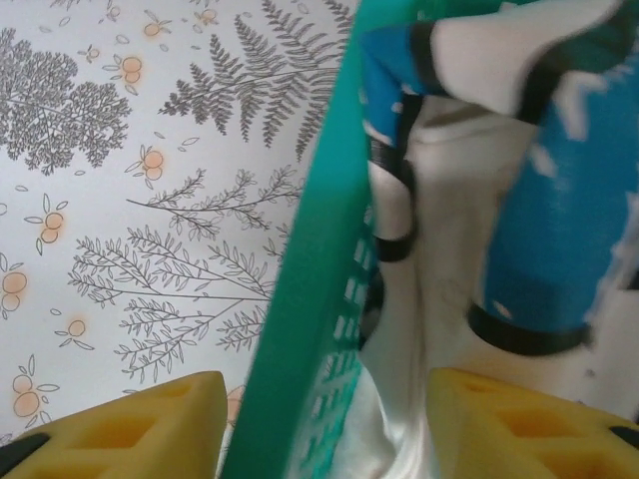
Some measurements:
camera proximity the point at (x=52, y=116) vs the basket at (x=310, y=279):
The basket at (x=310, y=279).
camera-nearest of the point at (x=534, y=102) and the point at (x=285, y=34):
The point at (x=534, y=102).
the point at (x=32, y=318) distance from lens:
8 in.
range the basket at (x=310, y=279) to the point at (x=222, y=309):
5 in.
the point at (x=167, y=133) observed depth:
8 in.
